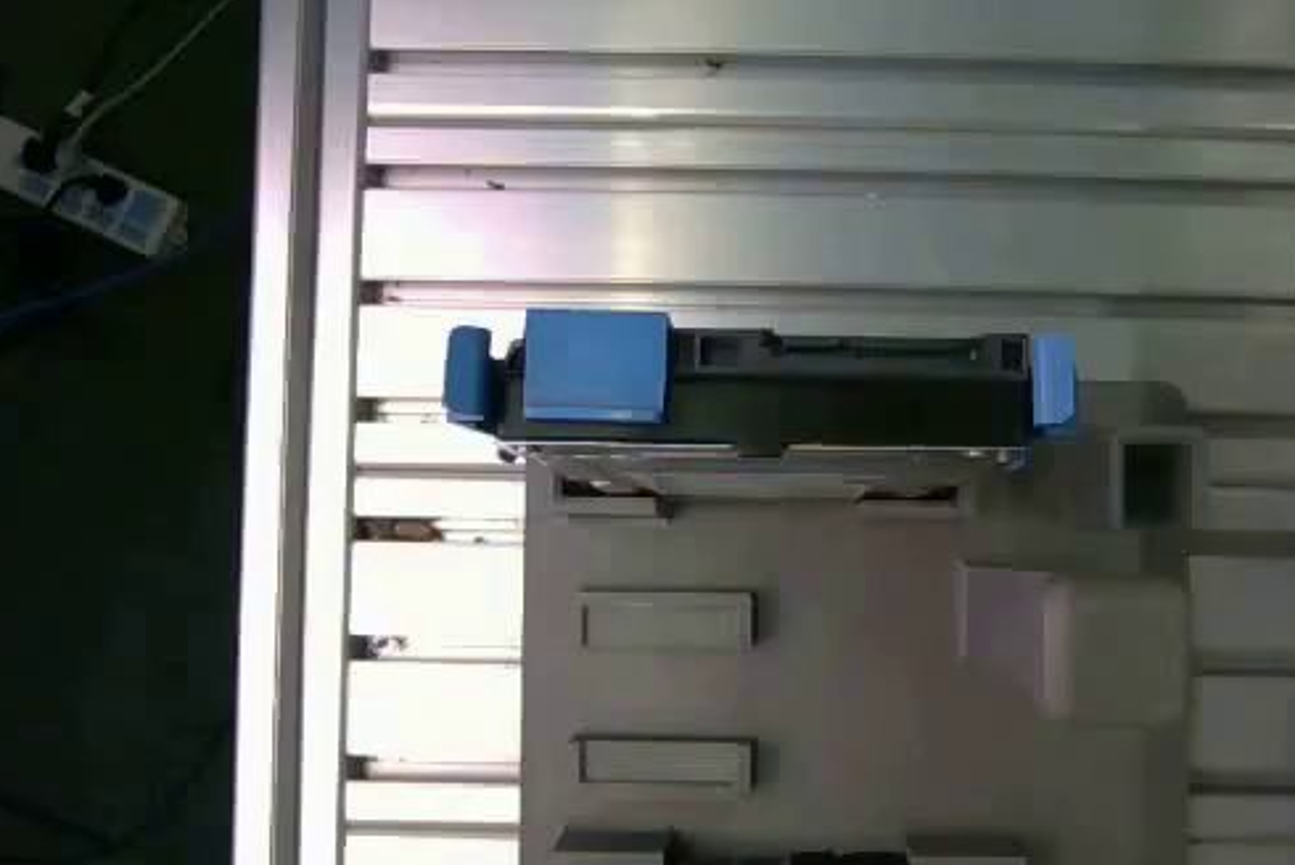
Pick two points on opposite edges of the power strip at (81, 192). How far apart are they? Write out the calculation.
Real size ≈ 7.3 cm
Edges: (68, 221), (96, 162)
Size in the image = sqrt((96 - 68)^2 + (221 - 162)^2) = 65 px
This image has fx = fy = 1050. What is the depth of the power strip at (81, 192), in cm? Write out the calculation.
Distance from the camera = focal length * real size / size in the image = 1050 * 7.3 / 65 = 117.9 cm
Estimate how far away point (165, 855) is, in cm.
116.0
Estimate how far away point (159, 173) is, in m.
1.178
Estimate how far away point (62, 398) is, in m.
1.168
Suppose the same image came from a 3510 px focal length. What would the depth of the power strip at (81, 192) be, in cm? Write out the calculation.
Distance from the camera = focal length * real size / size in the image = 3510 * 7.3 / 65 = 394.2 cm
